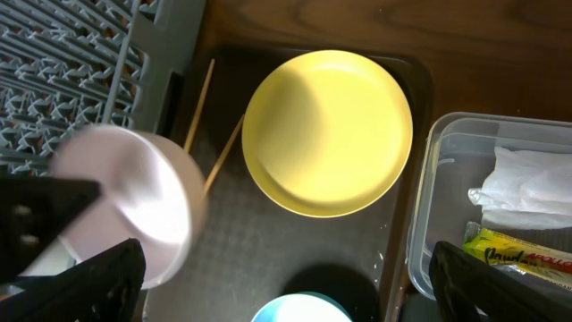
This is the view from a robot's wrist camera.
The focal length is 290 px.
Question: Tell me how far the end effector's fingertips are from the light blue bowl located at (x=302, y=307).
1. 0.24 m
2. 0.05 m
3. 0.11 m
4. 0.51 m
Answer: 1

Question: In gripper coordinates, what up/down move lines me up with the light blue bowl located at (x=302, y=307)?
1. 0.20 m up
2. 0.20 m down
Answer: 2

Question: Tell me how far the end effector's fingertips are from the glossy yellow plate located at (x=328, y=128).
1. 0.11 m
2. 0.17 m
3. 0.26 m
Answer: 3

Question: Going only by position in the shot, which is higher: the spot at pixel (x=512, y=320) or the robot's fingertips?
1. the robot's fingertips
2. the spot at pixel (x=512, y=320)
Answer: 1

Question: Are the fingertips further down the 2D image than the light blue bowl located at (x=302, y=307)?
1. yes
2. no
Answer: 2

